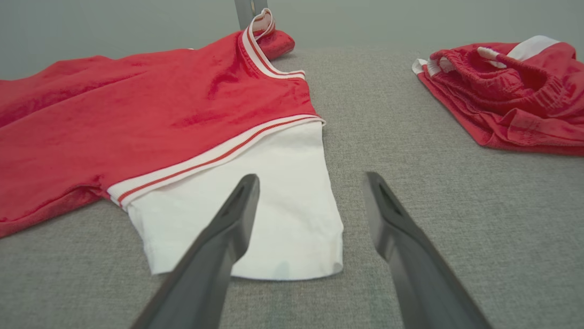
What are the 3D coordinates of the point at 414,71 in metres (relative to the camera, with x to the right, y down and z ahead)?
(0.139, -0.106, 0.292)

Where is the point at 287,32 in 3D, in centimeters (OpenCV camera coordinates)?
(-1.2, -33.6, 66.3)

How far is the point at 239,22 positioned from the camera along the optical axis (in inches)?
25.32

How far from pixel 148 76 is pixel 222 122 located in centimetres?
11.3

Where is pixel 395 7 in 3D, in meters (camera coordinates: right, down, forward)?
(0.253, -0.382, 0.621)

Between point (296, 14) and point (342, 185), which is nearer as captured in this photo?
point (342, 185)

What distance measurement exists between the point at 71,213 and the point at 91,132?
0.08m

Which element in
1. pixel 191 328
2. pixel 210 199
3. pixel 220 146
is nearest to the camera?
pixel 191 328

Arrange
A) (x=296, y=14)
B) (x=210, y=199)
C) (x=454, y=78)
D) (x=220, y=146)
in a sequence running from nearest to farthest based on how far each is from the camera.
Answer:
(x=210, y=199) < (x=220, y=146) < (x=454, y=78) < (x=296, y=14)

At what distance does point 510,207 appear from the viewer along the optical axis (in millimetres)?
164

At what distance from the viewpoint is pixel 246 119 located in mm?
229

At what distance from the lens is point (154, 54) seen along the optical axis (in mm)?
321

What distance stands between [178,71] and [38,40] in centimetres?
68.6

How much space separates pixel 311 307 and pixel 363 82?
229 millimetres

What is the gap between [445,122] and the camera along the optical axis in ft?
0.73

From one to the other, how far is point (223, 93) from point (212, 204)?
5.06 inches

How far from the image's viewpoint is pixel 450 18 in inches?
25.03

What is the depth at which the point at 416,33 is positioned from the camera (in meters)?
0.66

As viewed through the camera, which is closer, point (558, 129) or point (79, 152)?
point (558, 129)

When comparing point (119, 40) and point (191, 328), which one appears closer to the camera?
point (191, 328)

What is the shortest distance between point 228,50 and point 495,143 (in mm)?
269

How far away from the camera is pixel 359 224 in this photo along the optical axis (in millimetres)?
162

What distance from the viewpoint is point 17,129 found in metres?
0.23
